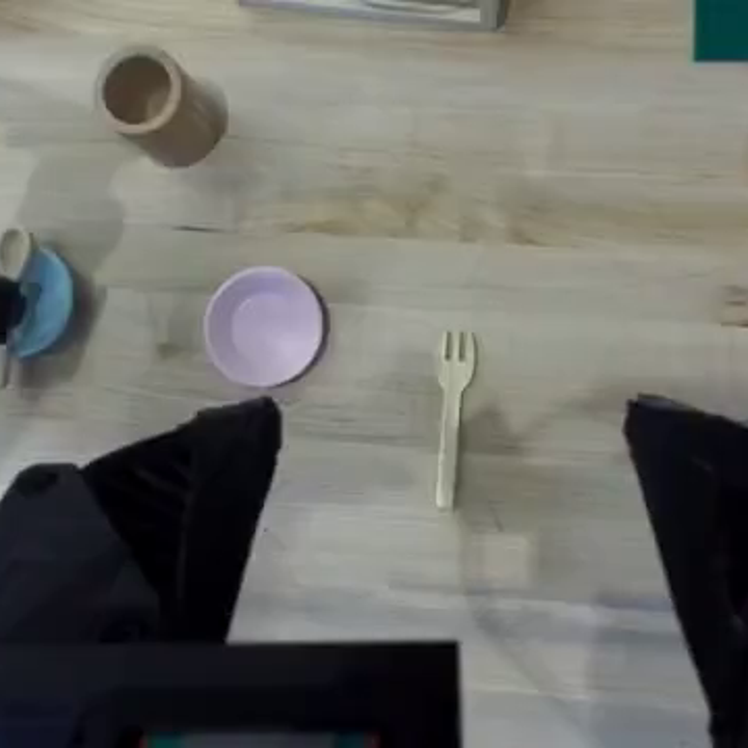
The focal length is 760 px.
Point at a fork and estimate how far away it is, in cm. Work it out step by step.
Location: (449, 418)
Edges: (456, 491), (458, 331)
Apparent span = √((458 − 456)² + (491 − 331)²) = 160 px
True span ≈ 10.3 cm
Distance from the camera = focal length × true span / apparent span = 760 × 10.3 / 160 = 48.9 cm
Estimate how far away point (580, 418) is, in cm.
48.2
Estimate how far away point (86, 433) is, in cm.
51.0
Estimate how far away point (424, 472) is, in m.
0.488
